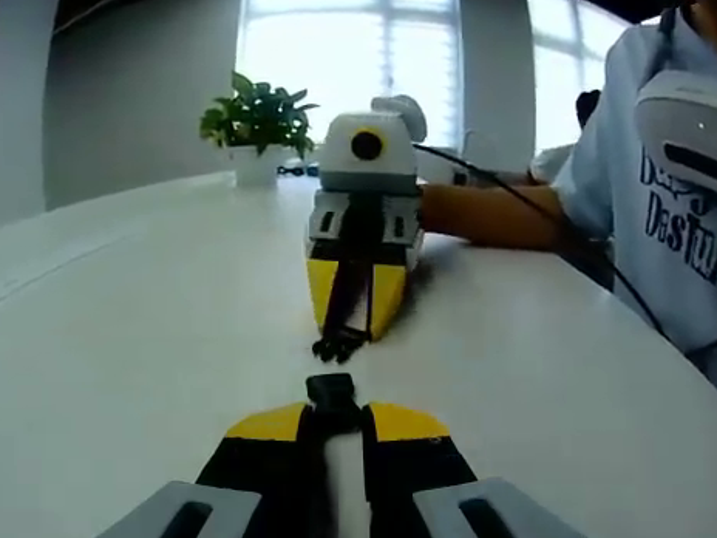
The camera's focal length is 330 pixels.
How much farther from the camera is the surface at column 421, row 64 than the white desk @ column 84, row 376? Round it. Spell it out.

two hundred three centimetres

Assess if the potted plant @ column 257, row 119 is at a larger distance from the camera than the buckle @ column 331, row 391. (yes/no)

yes

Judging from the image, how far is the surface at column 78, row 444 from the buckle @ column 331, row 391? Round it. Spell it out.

eleven centimetres

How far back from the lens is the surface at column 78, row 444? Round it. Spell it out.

eight centimetres

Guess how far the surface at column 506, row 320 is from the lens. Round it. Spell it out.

twenty-one centimetres

